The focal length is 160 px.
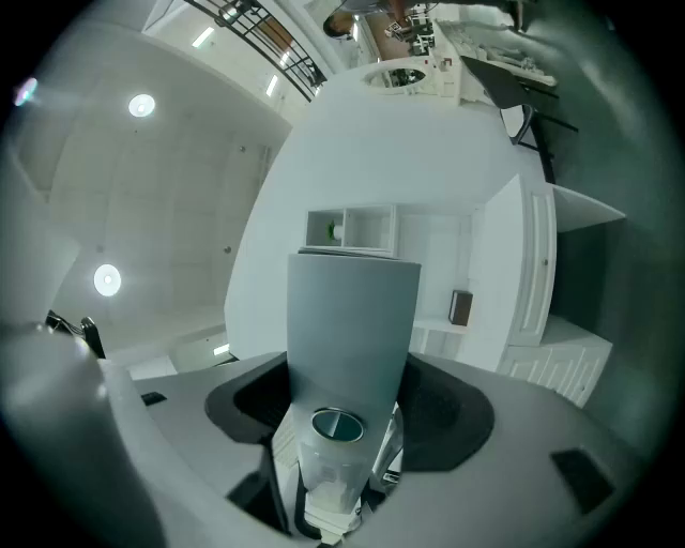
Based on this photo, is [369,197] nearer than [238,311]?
Yes

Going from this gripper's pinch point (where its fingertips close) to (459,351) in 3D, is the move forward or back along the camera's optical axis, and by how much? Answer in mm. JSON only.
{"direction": "forward", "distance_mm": 723}

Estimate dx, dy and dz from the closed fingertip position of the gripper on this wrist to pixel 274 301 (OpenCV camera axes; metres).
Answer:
(-0.731, 0.249, 1.519)

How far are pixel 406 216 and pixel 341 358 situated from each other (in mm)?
1152

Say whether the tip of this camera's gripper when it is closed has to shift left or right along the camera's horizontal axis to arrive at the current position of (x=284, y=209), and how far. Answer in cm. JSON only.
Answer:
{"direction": "left", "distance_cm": 58.9}

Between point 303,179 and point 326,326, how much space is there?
1622 millimetres

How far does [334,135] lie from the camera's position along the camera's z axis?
3.900 ft

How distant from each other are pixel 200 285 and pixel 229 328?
2018 mm

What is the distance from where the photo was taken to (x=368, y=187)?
43.15 inches

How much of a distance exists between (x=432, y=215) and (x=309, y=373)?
3.853 ft

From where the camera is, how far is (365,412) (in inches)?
3.34

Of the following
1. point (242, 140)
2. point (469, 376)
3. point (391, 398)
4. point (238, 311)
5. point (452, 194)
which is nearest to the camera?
point (469, 376)

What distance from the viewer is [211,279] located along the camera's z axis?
11.022 ft

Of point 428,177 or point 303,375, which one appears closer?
point 303,375

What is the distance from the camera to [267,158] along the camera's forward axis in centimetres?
376.8

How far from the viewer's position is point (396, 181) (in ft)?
3.270

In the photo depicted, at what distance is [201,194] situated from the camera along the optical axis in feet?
9.102

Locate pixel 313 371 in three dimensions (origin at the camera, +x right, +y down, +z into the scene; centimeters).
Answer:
(-1.8, 5.9, 8.6)

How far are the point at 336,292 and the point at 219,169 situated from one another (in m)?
4.795

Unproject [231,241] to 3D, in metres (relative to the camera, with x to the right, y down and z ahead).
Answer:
(-2.867, -0.805, 3.610)

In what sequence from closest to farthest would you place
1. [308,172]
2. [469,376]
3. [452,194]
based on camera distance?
[469,376] → [452,194] → [308,172]

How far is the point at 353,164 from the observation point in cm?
113.3

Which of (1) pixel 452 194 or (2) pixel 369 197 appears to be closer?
(1) pixel 452 194

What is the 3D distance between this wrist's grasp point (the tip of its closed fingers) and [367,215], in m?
1.119

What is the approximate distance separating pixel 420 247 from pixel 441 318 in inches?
19.76

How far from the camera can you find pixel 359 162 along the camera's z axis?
3.641 ft

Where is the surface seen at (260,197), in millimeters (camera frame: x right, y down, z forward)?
(-974, -881, 1667)
